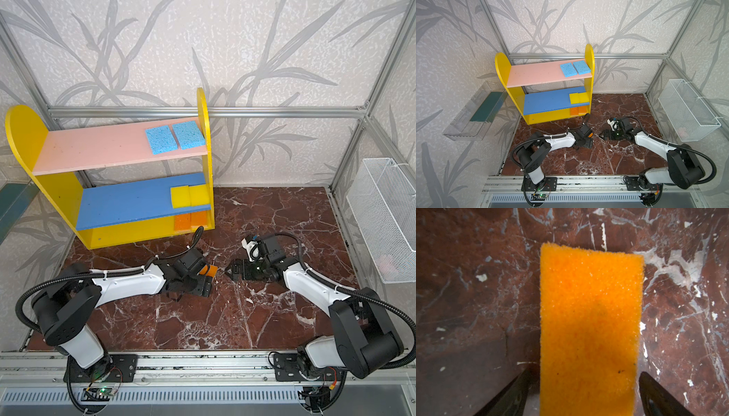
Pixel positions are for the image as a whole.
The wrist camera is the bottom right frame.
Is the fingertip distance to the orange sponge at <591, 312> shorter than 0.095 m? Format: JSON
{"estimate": true}
